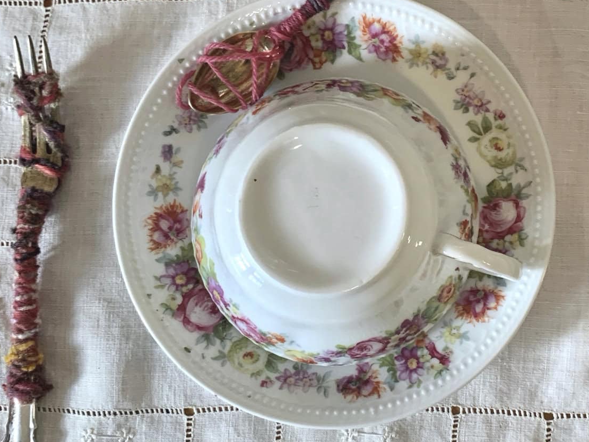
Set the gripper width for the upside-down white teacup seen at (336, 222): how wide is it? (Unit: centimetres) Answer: 10.7 cm
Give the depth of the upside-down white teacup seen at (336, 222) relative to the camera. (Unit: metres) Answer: 0.290 m
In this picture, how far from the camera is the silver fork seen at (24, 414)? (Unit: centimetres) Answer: 35.0 cm
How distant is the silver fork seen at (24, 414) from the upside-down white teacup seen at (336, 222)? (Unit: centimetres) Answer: 15.8 cm
